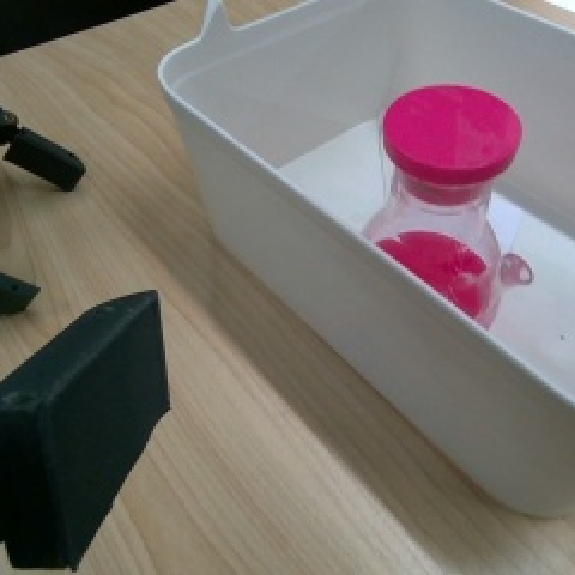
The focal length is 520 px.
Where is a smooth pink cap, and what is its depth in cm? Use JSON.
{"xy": [451, 125], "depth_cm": 16.2}
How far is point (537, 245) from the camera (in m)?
0.291
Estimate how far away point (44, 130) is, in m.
0.363
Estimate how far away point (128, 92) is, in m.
0.392
